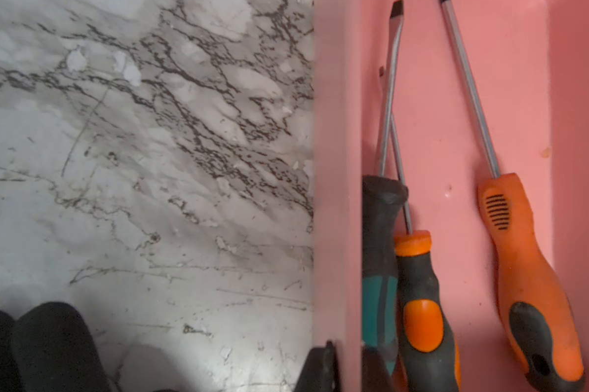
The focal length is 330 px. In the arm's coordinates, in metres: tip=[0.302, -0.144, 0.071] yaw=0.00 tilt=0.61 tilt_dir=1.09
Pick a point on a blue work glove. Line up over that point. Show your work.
Blue work glove: pixel (18, 385)
Going straight down, the gripper lands at: (302, 303)
Gap right in the picture ≈ -0.095 m
Gap up in the picture ≈ -0.012 m
Picture right, in the arm's axes = (cos(yaw), sin(yaw)) = (cos(0.00), sin(0.00)) = (1.000, 0.000)
Picture up, in the arm's axes = (-sin(yaw), cos(yaw)) = (0.000, 1.000)
Move = gap right × picture right + gap up × picture up = -0.095 × (1.000, 0.000) + (-0.012) × (0.000, 1.000) = (-0.095, -0.012) m
Target = tip + move = (0.302, -0.144) + (-0.095, -0.012) = (0.207, -0.156) m
Length of the move = √((-0.095)² + (-0.012)²) = 0.096 m
Lined up before the move (within 0.02 m)? 0.096 ≥ 0.02, so no
